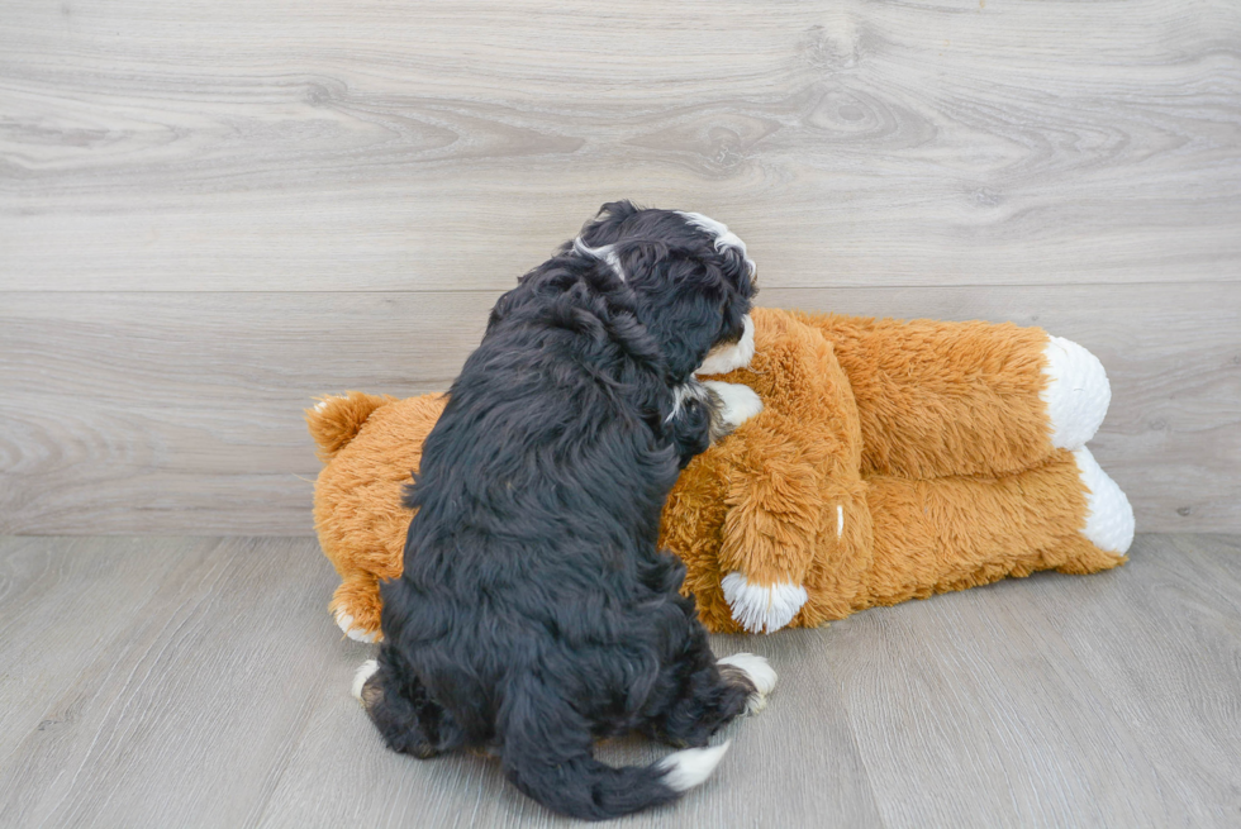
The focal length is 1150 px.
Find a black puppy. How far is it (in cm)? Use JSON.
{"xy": [573, 525], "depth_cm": 59.7}
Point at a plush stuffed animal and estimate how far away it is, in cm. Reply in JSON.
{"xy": [813, 473], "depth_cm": 72.1}
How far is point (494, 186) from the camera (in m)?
0.823
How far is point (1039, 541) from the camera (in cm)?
79.6
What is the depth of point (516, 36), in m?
0.798
